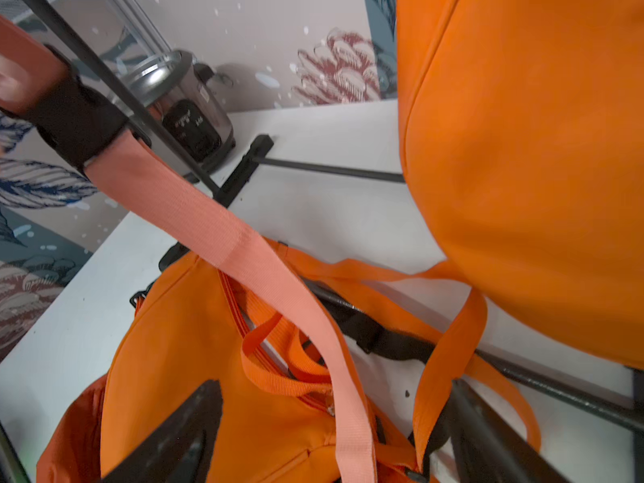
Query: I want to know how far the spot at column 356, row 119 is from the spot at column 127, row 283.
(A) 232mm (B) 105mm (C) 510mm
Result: C
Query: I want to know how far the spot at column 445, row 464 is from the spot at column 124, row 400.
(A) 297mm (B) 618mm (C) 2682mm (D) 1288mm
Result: A
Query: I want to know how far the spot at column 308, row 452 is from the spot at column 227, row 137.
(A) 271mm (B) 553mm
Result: B
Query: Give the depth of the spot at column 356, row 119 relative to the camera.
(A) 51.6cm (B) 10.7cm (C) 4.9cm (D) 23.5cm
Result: A
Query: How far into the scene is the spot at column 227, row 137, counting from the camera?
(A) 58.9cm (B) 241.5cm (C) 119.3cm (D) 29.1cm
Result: A
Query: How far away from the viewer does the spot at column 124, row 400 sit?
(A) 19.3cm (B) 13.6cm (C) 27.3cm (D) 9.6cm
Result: C
